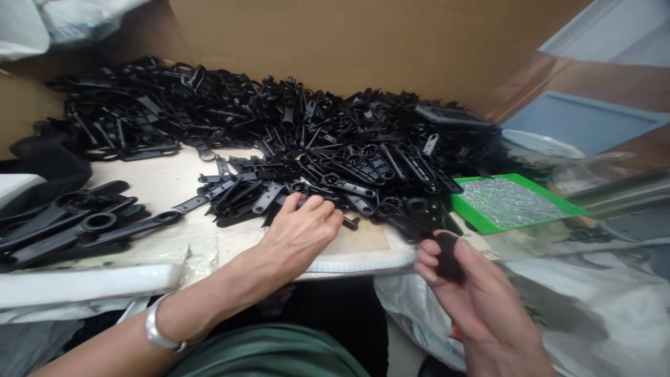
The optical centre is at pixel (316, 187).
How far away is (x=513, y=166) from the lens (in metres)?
0.438

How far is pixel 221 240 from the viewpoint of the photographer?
0.235 m

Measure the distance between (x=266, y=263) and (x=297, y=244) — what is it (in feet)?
0.112

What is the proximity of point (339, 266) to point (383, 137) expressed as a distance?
1.192 feet

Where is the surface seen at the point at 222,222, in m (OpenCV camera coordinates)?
(-0.139, 0.068, 0.241)

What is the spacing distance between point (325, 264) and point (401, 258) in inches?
4.50

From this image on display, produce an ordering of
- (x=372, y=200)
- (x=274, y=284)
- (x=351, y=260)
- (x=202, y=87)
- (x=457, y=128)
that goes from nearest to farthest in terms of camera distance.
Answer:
(x=274, y=284) < (x=351, y=260) < (x=372, y=200) < (x=202, y=87) < (x=457, y=128)

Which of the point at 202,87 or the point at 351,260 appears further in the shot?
the point at 202,87

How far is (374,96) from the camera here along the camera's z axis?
20.26 inches

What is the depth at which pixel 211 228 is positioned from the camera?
0.250 metres

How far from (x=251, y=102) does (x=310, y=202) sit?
13.84 inches

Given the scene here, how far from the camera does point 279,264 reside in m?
0.148

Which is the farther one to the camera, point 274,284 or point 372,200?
point 372,200

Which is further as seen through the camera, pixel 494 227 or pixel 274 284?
pixel 494 227

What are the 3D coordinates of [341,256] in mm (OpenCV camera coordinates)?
(35, 130, 233)

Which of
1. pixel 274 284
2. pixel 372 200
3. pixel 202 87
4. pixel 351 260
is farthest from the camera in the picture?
pixel 202 87

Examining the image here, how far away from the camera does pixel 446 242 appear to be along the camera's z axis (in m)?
0.193

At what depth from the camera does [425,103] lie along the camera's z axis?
0.495m

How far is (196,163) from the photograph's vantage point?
355 mm

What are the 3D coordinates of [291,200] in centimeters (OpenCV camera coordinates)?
(-3.1, 2.0, 19.9)

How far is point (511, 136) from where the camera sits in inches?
18.52

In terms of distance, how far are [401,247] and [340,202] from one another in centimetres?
13.1

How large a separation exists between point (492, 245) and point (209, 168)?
1.856 feet
